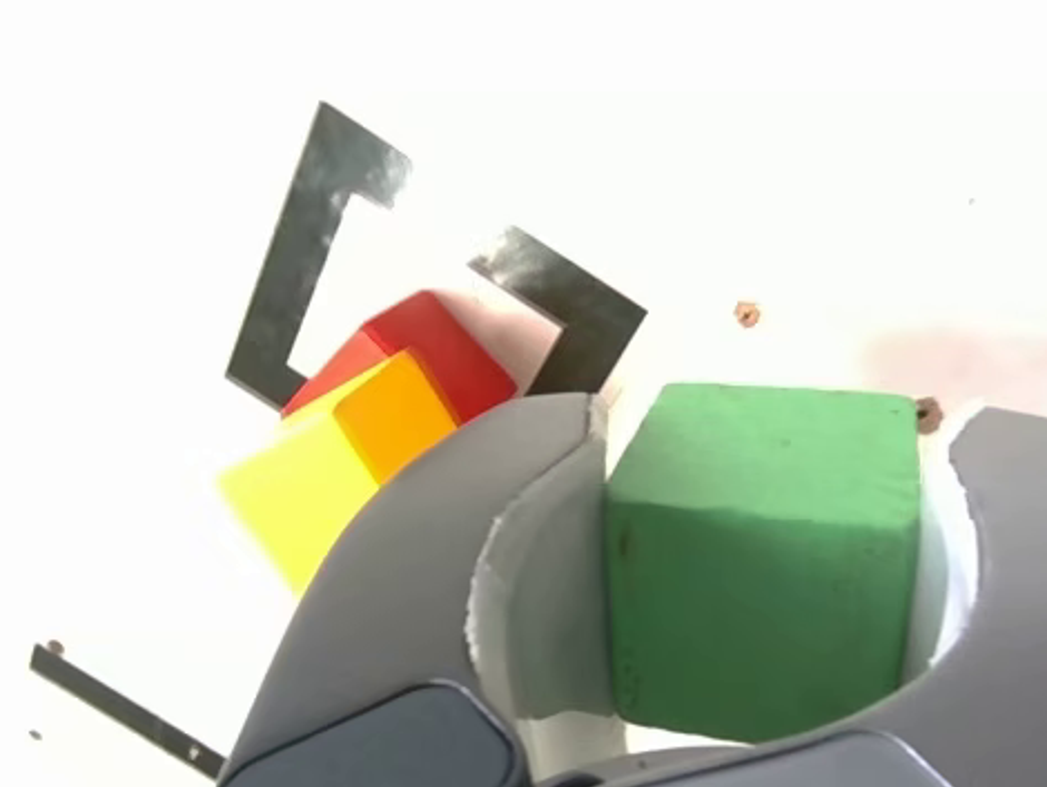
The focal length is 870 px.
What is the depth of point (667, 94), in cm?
21.4
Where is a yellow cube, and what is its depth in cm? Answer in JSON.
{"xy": [341, 444], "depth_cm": 18.4}
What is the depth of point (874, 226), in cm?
21.6
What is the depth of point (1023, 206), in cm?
20.5
